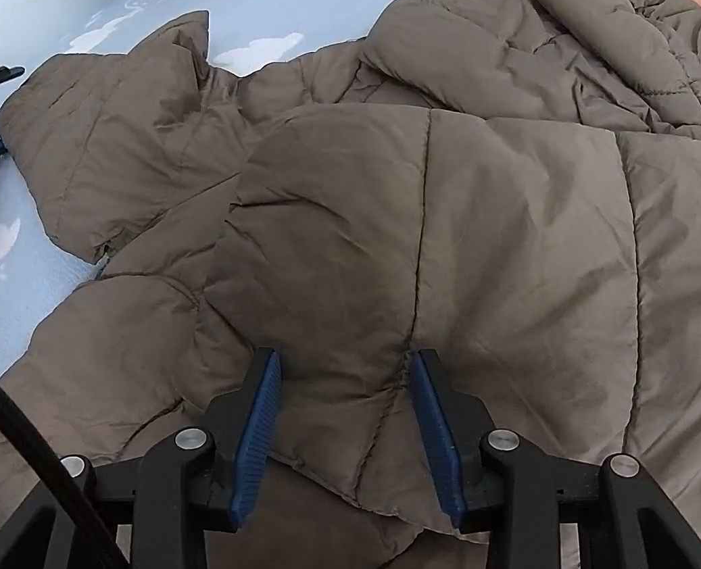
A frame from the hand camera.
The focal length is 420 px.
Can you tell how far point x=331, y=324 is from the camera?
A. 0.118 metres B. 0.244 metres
A
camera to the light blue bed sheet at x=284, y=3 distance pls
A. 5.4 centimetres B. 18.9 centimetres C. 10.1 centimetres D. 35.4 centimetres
D
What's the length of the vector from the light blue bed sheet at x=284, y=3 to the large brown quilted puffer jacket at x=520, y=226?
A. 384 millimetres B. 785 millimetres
A
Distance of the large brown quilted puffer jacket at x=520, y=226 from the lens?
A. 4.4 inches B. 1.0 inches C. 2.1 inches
A
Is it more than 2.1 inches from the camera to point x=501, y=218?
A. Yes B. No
A
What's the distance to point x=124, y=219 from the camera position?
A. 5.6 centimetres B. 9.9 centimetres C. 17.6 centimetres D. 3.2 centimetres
C
